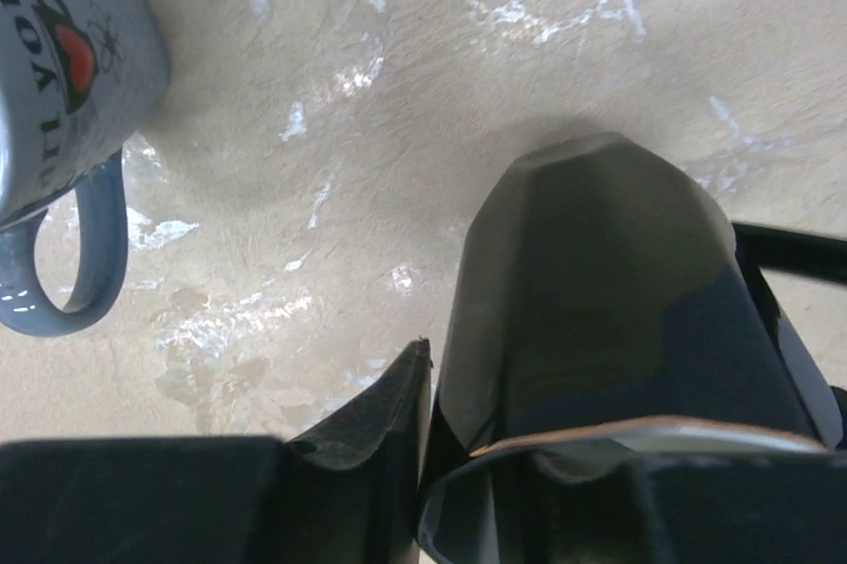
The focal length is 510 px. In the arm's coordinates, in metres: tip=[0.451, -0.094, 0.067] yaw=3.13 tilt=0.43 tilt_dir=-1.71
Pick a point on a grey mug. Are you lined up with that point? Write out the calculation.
Grey mug: at (61, 69)
Going straight down, the gripper lands at: (447, 303)
Gap right in the picture ≈ -0.071 m
Gap up in the picture ≈ 0.082 m
Picture right, in the arm's axes = (cos(yaw), sin(yaw)) = (cos(3.13), sin(3.13)) = (-1.000, 0.012)
Picture up, in the arm's axes = (-sin(yaw), cos(yaw)) = (-0.012, -1.000)
Move = gap right * picture right + gap up * picture up = -0.071 * (-1.000, 0.012) + 0.082 * (-0.012, -1.000) = (0.070, -0.083) m
New position = tip + move = (0.451, -0.094) + (0.070, -0.083) = (0.521, -0.177) m
Distance to move = sqrt(0.070^2 + (-0.083)^2) = 0.109 m
Lined up (within 0.02 m)? 0.109 >= 0.02, so no
